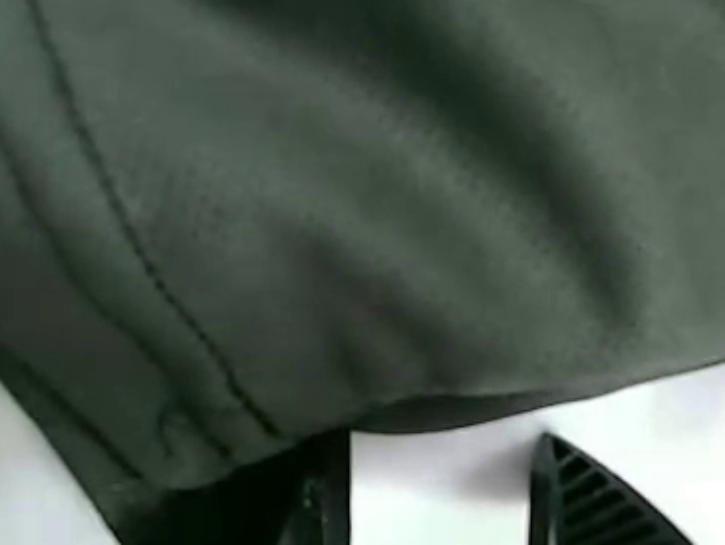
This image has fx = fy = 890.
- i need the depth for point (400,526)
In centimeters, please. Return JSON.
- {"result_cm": 12.4}
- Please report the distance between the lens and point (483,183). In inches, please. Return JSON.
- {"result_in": 4.0}
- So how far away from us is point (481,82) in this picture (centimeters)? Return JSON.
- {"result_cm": 9.6}
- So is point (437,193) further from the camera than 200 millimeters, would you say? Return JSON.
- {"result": false}
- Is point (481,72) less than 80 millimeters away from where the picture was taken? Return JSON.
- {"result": false}
